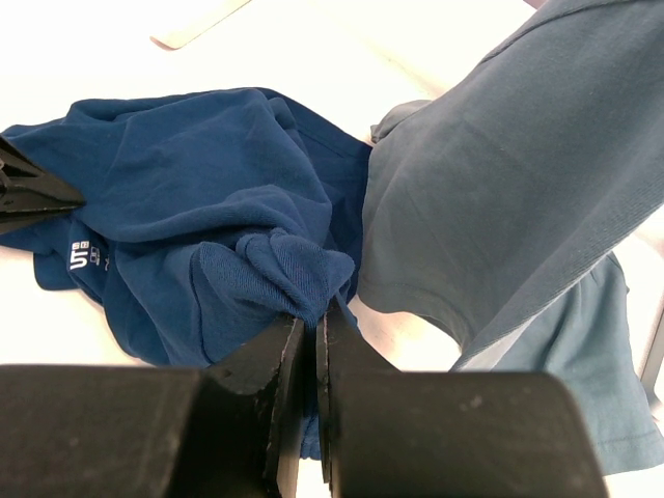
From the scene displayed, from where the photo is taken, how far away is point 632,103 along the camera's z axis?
113 mm

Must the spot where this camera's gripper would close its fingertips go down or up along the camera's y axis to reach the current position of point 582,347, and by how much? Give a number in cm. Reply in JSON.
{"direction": "down", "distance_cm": 6.2}

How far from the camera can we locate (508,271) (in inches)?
7.26

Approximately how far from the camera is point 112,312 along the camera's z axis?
287mm

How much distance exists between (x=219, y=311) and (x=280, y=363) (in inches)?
3.15

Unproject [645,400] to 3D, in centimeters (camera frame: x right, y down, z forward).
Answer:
(25.4, 11.8, 32.5)

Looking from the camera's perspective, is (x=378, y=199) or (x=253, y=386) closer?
(x=253, y=386)

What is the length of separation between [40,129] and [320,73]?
0.267 metres

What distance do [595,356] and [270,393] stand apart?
35.9cm

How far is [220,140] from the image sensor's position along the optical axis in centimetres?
29.7

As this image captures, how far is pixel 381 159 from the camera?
0.898 feet

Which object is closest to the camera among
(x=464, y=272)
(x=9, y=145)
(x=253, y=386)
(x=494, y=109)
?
(x=253, y=386)

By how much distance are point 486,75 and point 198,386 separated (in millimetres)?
174

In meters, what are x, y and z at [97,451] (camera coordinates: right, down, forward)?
(-0.017, 0.015, 0.030)

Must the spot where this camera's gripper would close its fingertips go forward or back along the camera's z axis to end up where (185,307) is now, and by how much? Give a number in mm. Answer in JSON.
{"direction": "forward", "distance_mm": 48}

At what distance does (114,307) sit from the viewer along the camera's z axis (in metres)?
0.287

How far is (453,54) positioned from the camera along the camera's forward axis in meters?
0.478

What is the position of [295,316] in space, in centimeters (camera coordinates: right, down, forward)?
(-1.1, 1.8, 12.0)

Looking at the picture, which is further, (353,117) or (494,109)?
(353,117)

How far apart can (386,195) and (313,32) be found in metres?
0.303

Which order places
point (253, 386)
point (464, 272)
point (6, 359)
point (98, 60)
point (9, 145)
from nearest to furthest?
point (253, 386), point (464, 272), point (9, 145), point (6, 359), point (98, 60)

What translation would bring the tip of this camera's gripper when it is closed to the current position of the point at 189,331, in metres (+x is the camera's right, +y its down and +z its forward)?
(-0.060, 0.019, 0.040)

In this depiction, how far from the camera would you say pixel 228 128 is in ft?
0.992

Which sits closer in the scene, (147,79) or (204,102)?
(204,102)

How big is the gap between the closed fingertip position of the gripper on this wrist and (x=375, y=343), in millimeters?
205

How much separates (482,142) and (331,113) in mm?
276

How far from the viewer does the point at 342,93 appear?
1.416 ft
